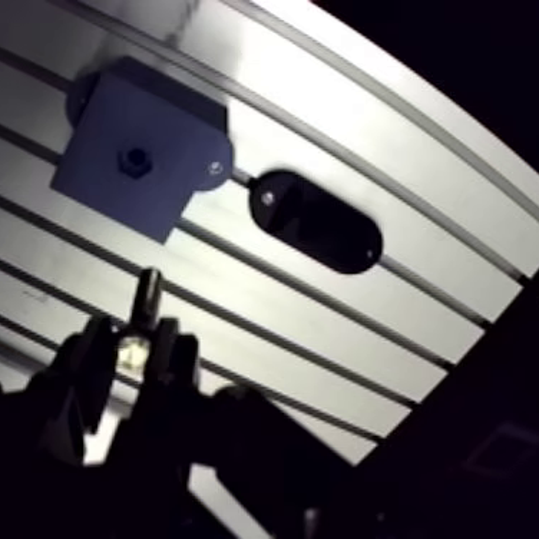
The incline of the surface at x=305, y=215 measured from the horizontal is 15°.
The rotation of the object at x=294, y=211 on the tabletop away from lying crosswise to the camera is 32°.
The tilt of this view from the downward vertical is 29°.
